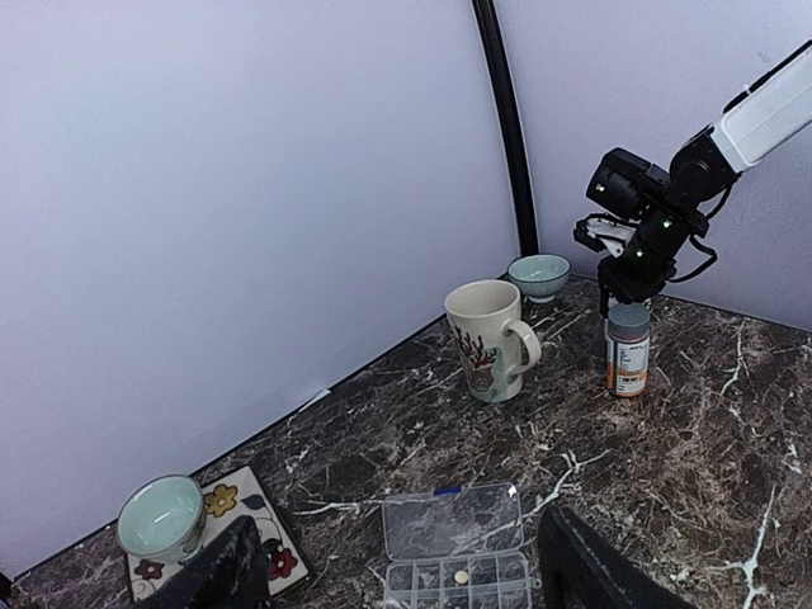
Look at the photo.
The gripper is over the coral-patterned mug and must go to the small bottle at <627, 320>. Which way across the image should it move, left or right?
right
In the camera's view, which direction should the gripper travel to get farther from the coral-patterned mug, left or right?
left
